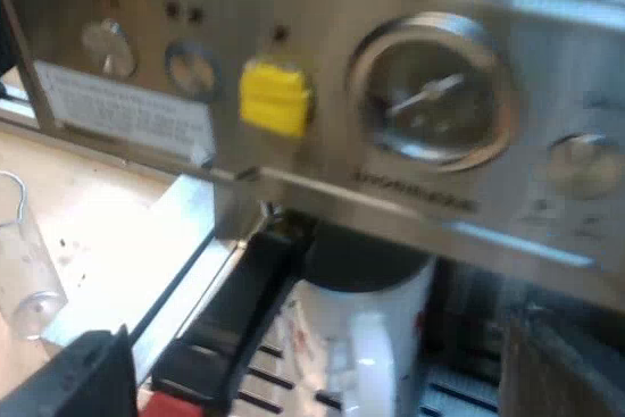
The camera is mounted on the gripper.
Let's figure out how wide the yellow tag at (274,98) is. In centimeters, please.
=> Around 2.3 centimeters.
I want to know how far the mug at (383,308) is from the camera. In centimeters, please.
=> Around 31.4 centimeters.
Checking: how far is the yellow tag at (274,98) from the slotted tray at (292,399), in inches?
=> Around 8.9 inches.
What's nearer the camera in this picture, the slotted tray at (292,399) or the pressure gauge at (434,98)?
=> The pressure gauge.
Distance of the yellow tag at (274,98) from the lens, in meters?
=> Around 0.201 meters.
